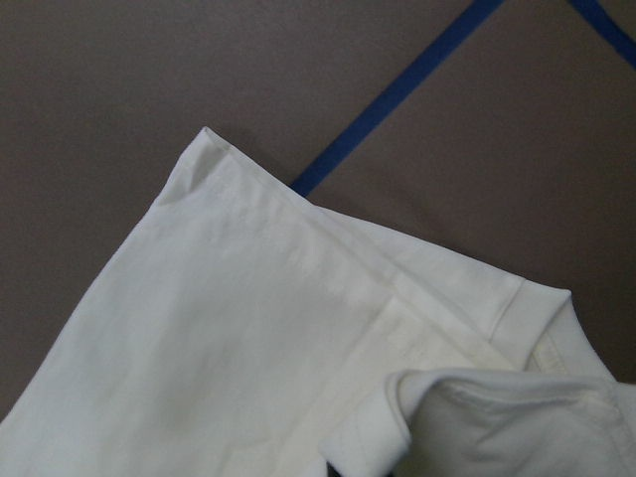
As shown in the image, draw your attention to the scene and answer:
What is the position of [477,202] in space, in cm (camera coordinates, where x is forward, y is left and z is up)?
(22.1, -7.6, 1.7)

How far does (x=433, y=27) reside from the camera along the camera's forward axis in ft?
0.725

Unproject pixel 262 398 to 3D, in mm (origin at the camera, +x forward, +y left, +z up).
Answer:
(226, 28, -80)

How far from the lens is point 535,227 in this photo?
0.721 feet

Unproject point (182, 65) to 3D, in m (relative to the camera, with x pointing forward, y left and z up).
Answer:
(0.230, 0.069, 0.086)

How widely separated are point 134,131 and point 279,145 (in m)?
0.074

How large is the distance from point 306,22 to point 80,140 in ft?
0.421

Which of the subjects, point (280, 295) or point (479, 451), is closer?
point (479, 451)

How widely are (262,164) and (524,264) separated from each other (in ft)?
0.446

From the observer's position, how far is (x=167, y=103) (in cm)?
23.1

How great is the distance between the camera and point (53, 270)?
0.237 m

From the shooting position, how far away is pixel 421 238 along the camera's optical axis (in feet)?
0.735

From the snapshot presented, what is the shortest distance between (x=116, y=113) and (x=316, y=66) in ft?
0.340

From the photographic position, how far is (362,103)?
22.5 centimetres

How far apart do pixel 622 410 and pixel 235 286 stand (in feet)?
0.582

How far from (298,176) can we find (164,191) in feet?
0.217

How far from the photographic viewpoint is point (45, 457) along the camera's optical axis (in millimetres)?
239

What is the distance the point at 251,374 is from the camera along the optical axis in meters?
0.227

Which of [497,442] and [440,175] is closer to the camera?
[497,442]

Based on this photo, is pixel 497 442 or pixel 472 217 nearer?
pixel 497 442

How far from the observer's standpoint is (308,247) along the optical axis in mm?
221
